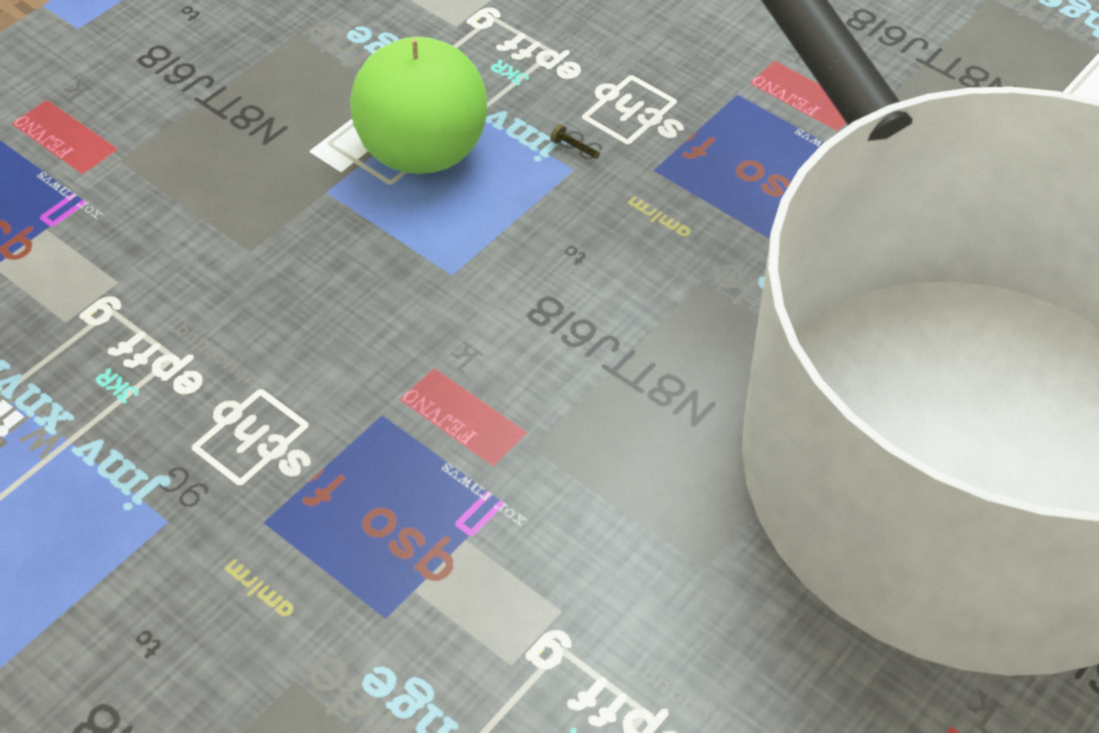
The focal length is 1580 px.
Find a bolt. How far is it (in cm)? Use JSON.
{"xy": [571, 141], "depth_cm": 75.3}
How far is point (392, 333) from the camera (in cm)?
68.9
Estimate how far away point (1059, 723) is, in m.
0.582
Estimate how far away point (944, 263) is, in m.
0.696
